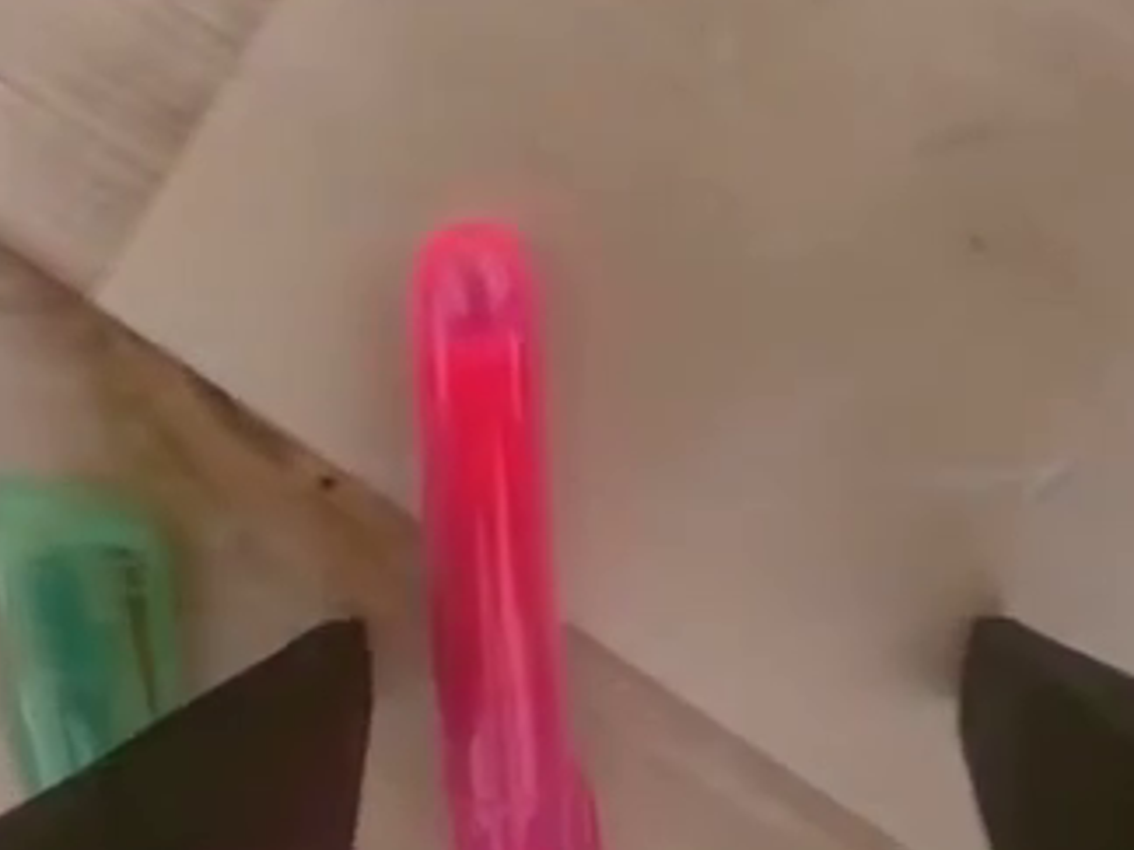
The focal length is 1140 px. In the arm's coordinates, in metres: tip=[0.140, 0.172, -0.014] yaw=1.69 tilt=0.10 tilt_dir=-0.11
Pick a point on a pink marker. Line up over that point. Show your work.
Pink marker: pixel (523, 806)
Where the gripper would land: (671, 667)
Error right in the image ≈ -0.014 m
Error up in the image ≈ -0.007 m
Image right, in the arm's axes = (cos(yaw), sin(yaw)) = (cos(1.69), sin(1.69)) = (-0.119, 0.993)
Image up, in the arm's axes = (-sin(yaw), cos(yaw)) = (-0.993, -0.119)
Move = error right · image right + error up · image up = -0.014 · (-0.119, 0.993) + (-0.007) · (-0.993, -0.119) = (0.009, -0.013) m
New position = tip + move = (0.140, 0.172) + (0.009, -0.013) = (0.149, 0.159) m
Distance to move = √(0.009² + (-0.013)²) = 0.016 m
Lined up before the move (within 0.02 m)? 0.016 < 0.02, so yes
